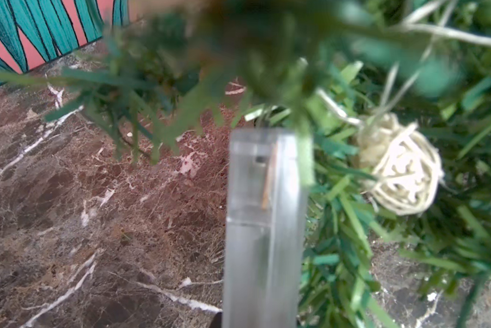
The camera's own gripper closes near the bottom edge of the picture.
Q: From this vantage point, how far off is the cream ball @ (400, 166)?
a. 176 millimeters b. 80 millimeters c. 386 millimeters
A: b. 80 millimeters
Q: The cream ball @ (400, 166), left or right of the fingertips, and how much?
a. 48 millimeters right b. 48 millimeters left
A: a. 48 millimeters right
Q: From the hand camera, give the cream ball @ (400, 166)'s vertical offset from the gripper centerline.
a. 56 millimeters down b. 56 millimeters up
A: b. 56 millimeters up
